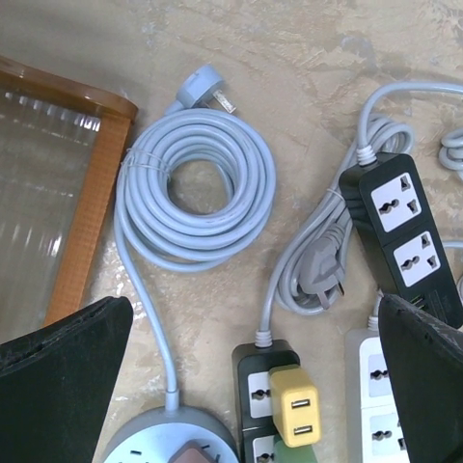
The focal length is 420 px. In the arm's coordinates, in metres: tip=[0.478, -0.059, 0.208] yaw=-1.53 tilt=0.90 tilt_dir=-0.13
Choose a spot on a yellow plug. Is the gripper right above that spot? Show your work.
Yellow plug: at (294, 394)
Spot straight below the gripper: (213, 278)
Error right in the picture ≈ 0.048 m
Error up in the picture ≈ -0.072 m
Picture right, in the arm's axes = (cos(yaw), sin(yaw)) = (cos(-1.53), sin(-1.53)) = (0.041, -0.999)
Picture up, in the arm's axes = (-sin(yaw), cos(yaw)) = (0.999, 0.041)
Move = error right * picture right + error up * picture up = 0.048 * (0.041, -0.999) + (-0.072) * (0.999, 0.041) = (-0.070, -0.051) m
Target = tip + move = (0.478, -0.059) + (-0.070, -0.051) = (0.408, -0.110) m
Distance to move = sqrt((-0.070)^2 + (-0.051)^2) = 0.087 m
Lined up (within 0.02 m)? 0.087 >= 0.02, so no
